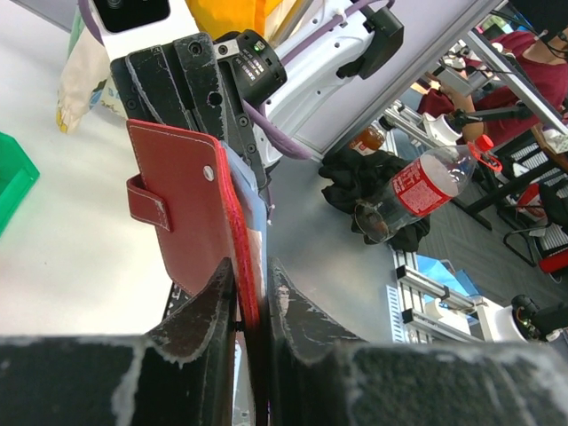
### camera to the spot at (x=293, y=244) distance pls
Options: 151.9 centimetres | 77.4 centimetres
77.4 centimetres

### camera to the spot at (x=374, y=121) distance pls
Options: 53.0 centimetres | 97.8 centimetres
97.8 centimetres

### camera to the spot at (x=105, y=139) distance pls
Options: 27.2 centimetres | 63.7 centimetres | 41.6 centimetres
63.7 centimetres

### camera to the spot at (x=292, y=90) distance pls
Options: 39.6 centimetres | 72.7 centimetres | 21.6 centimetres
39.6 centimetres

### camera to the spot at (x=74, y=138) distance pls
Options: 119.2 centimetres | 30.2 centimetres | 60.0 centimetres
60.0 centimetres

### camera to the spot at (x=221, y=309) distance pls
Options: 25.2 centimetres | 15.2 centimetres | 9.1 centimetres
9.1 centimetres

